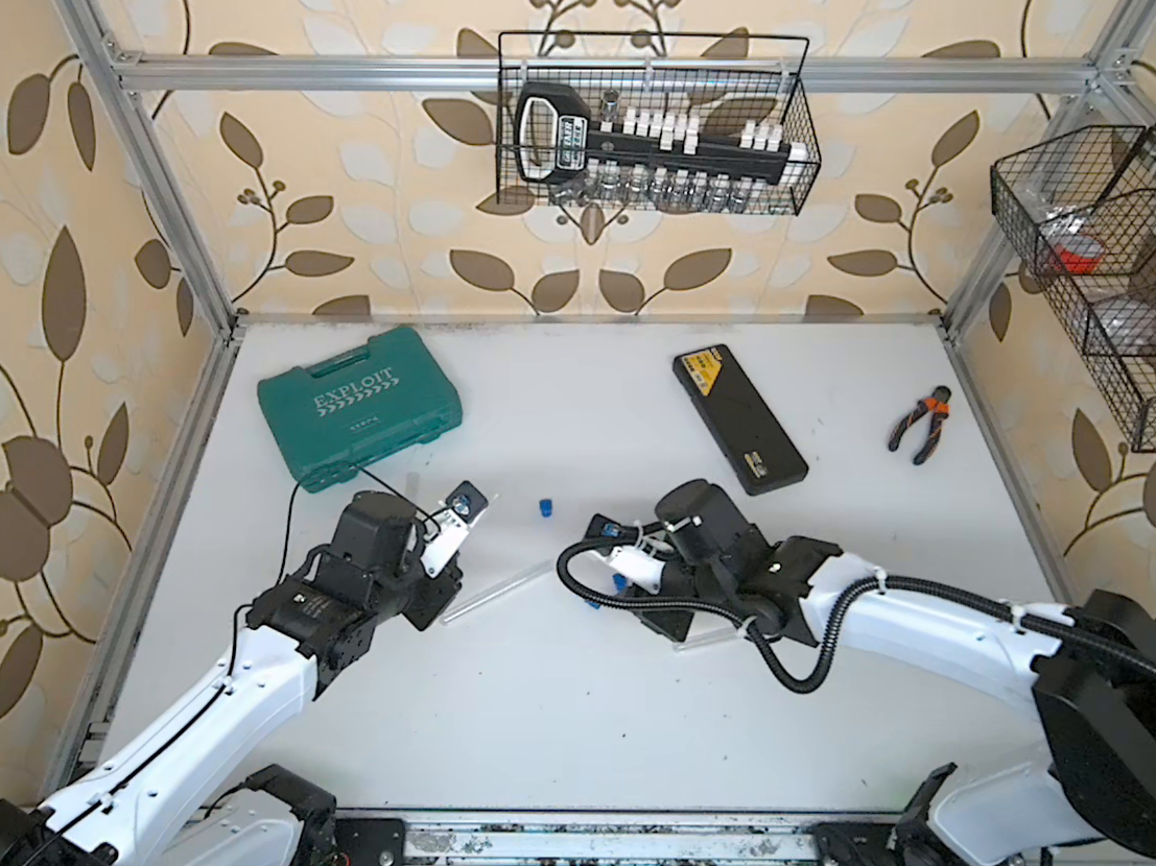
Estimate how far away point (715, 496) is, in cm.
68.0
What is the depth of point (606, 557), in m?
0.760
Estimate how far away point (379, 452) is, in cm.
103.4
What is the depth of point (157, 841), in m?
0.445
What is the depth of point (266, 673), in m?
0.539
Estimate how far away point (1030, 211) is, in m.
0.829
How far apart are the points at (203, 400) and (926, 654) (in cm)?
104.8
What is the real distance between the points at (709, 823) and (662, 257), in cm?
75.5
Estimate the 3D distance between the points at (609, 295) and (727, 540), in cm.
63.2
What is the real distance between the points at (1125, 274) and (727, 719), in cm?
65.6
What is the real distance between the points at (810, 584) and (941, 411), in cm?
62.7
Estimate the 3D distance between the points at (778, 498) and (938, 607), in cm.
49.2
